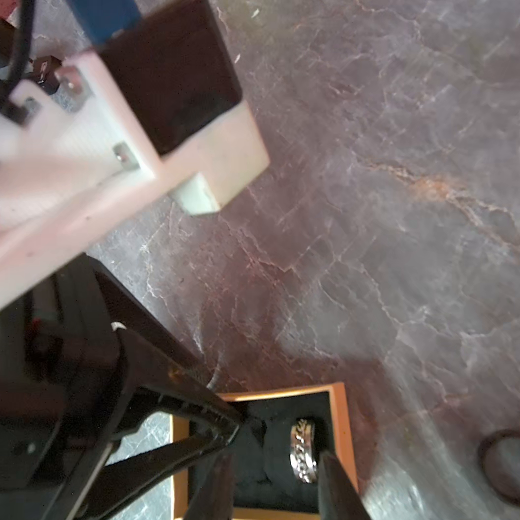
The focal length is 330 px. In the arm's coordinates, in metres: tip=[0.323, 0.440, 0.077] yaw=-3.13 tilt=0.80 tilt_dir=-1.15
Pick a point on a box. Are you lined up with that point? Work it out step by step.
Box: at (251, 401)
Where the gripper would land if it went straight down: (308, 452)
Gap right in the image ≈ -0.029 m
Gap up in the image ≈ 0.016 m
Image right, in the arm's axes = (cos(yaw), sin(yaw)) = (cos(-3.13), sin(-3.13)) = (-1.000, -0.012)
Image up, in the arm's axes = (-sin(yaw), cos(yaw)) = (0.012, -1.000)
Move = gap right × image right + gap up × image up = -0.029 × (-1.000, -0.012) + 0.016 × (0.012, -1.000) = (0.029, -0.016) m
Goal = tip + move = (0.323, 0.440) + (0.029, -0.016) = (0.352, 0.424) m
Length of the move = √(0.029² + (-0.016)²) = 0.033 m
Lined up (within 0.02 m)? 0.033 ≥ 0.02, so no
